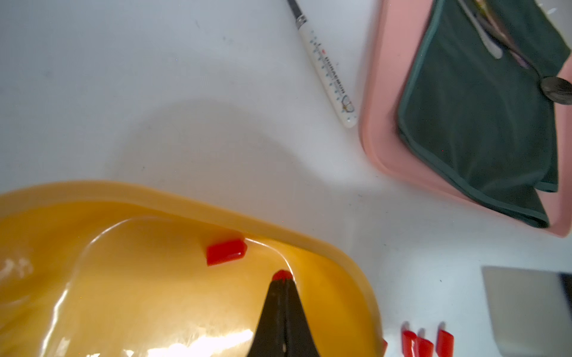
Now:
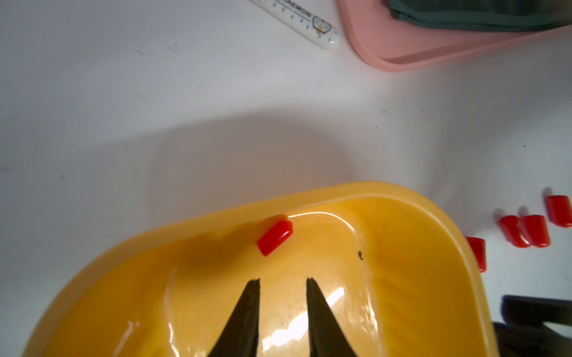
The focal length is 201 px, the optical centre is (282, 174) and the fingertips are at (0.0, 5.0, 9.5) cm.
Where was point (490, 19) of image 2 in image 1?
[453, 176]
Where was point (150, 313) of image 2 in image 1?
[52, 263]
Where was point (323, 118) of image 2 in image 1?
[314, 173]
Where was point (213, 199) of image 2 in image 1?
[186, 185]
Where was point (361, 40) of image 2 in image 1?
[370, 134]
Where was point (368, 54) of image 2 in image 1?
[370, 148]
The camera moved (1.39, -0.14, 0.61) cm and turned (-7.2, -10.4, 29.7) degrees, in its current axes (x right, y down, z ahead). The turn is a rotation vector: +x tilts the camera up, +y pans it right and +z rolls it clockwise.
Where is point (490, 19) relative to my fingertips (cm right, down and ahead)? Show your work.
In image 1: (453, 176)
Lens distortion: small, but non-square pixels can throw off triangulation
Depth ≈ 15.7 cm
Right of the camera ≈ 16.3 cm
Down from the camera ≈ -11.5 cm
From the fingertips = (right, down, depth) - fingertips = (16.3, -11.5, 15.7) - (0.0, 5.0, 9.5) = (16.3, -16.5, 6.2) cm
Between the fingers? no
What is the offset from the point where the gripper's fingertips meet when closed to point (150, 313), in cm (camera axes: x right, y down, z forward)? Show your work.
In image 1: (52, 263)
Lens distortion: small, but non-square pixels can throw off triangulation
Depth ≈ 11.2 cm
Right of the camera ≈ -7.4 cm
Down from the camera ≈ 7.3 cm
From the fingertips = (right, down, depth) - fingertips = (-7.4, 7.3, 11.2) - (0.0, 5.0, 9.5) = (-7.4, 2.3, 1.7) cm
Between the fingers? no
